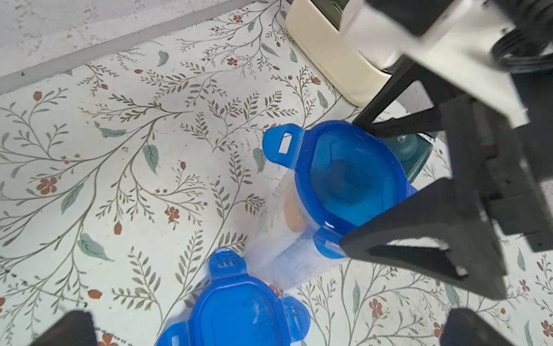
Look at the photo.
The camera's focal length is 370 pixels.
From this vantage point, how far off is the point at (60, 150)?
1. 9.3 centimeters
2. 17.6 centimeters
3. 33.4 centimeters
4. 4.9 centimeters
3.
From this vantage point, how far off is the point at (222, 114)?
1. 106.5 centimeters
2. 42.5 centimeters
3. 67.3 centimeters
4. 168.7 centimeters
2.
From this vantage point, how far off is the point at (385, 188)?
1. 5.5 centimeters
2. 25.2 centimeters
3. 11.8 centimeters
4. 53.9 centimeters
2.
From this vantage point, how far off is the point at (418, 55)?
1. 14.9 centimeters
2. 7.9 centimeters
1.
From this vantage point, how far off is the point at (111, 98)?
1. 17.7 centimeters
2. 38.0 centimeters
2.
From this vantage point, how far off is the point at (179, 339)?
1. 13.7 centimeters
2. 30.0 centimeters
2.
